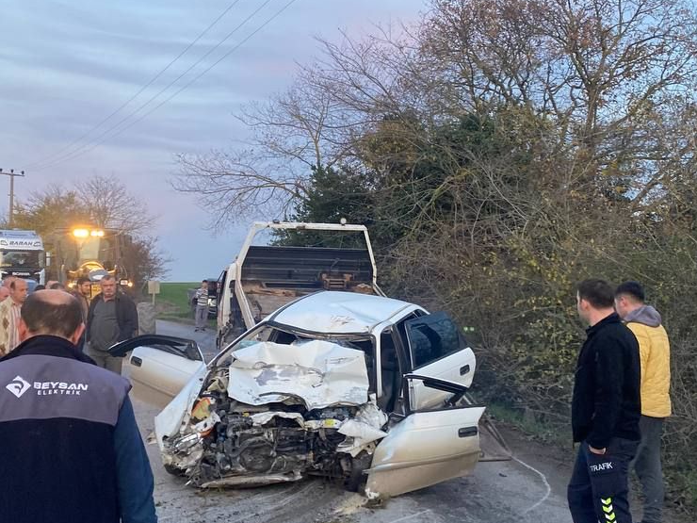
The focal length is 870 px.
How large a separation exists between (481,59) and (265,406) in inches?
512

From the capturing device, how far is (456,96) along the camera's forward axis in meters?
17.6

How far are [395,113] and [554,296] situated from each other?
30.0 feet

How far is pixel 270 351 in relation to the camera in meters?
7.08

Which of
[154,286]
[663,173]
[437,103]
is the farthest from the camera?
[154,286]

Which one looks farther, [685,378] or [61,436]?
[685,378]

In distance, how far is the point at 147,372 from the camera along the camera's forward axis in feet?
28.1

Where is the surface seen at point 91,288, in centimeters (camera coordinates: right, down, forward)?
(-432, 46, 1436)

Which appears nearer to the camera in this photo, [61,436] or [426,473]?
[61,436]

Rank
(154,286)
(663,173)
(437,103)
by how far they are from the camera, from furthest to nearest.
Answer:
1. (154,286)
2. (437,103)
3. (663,173)

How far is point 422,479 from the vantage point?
667 centimetres

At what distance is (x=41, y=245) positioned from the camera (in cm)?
3024

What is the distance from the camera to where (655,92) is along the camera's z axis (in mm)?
17061

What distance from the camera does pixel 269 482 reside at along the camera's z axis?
6887mm

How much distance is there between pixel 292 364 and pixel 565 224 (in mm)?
5278

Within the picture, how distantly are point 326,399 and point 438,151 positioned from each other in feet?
33.0

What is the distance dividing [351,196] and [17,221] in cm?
4308

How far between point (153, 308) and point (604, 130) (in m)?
9.40

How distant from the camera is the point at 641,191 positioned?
13.2m

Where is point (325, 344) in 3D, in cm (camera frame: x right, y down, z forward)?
(-19, 68, 712)

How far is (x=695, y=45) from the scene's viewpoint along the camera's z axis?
694 inches

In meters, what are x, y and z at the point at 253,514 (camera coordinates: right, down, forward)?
(-0.70, 1.85, 6.30)

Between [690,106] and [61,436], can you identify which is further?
[690,106]
